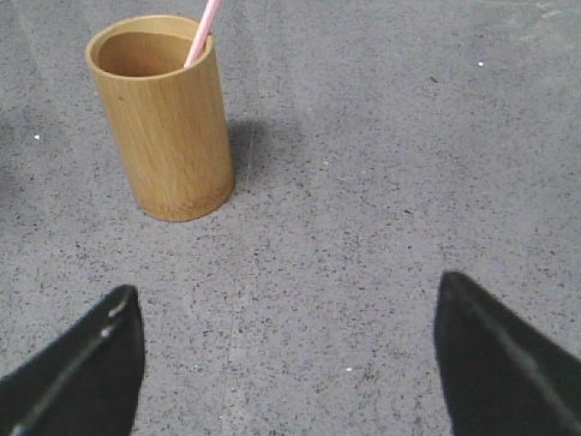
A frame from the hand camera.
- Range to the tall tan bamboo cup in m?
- 0.366 metres.
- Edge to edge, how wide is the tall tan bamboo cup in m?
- 0.075 metres.
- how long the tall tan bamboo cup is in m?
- 0.147 metres.
